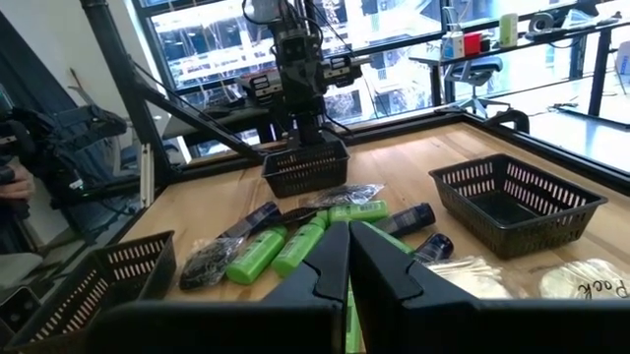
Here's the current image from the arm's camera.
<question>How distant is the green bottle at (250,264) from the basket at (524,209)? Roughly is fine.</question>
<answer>0.35 metres</answer>
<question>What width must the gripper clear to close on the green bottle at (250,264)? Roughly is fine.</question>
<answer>0.03 metres</answer>
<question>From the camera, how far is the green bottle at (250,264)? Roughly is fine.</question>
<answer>0.37 metres</answer>
